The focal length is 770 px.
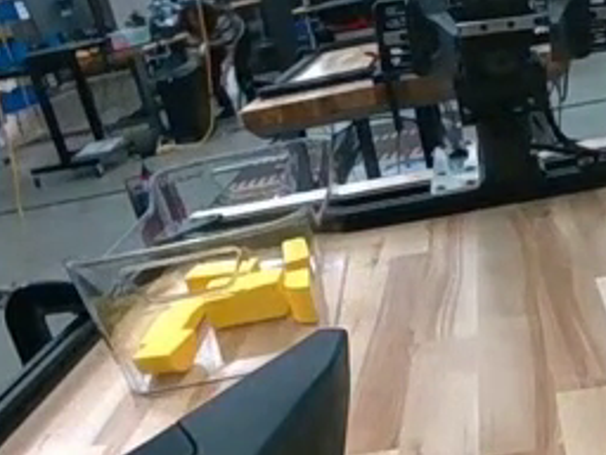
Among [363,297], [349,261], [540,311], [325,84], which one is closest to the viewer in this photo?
[540,311]

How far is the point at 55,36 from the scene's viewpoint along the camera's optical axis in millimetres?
4975

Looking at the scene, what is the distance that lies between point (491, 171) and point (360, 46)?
1862mm

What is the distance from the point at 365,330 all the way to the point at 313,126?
133.1 cm

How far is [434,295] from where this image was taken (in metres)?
0.58

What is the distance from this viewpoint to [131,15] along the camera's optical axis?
491.2cm

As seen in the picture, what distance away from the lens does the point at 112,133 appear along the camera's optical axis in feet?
16.93

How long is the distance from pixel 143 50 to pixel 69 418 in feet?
15.23

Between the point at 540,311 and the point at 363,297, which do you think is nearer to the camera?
the point at 540,311

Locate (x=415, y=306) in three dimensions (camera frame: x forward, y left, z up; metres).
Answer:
(0.571, -0.086, -0.059)

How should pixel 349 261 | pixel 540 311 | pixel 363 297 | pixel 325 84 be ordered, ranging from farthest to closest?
pixel 325 84, pixel 349 261, pixel 363 297, pixel 540 311

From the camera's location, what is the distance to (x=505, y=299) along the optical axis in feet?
1.78

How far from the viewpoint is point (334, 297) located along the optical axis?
2.076 ft

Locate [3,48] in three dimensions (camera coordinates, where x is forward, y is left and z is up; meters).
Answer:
(4.960, 1.735, 1.062)

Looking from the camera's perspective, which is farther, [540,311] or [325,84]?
[325,84]

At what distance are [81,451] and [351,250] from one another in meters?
0.31

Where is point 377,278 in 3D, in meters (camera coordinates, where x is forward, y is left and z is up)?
(0.647, -0.065, -0.043)

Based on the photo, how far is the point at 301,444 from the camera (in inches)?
3.18

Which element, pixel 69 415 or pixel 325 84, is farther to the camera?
pixel 325 84

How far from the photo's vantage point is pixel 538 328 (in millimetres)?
487

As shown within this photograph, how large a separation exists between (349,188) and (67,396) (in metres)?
0.40

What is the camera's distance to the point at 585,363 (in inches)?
17.08

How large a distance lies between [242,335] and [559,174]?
339 mm
